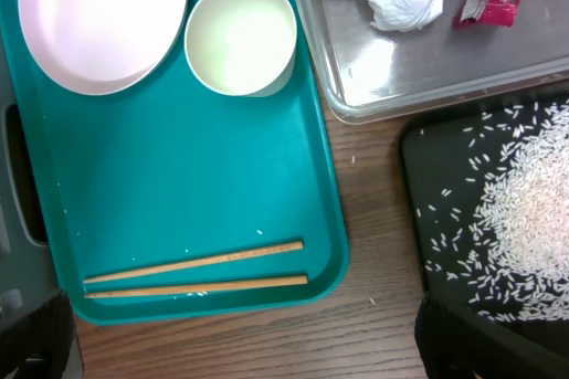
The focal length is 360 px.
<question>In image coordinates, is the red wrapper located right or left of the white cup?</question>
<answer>Right</answer>
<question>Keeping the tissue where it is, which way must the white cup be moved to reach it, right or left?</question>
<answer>Right</answer>
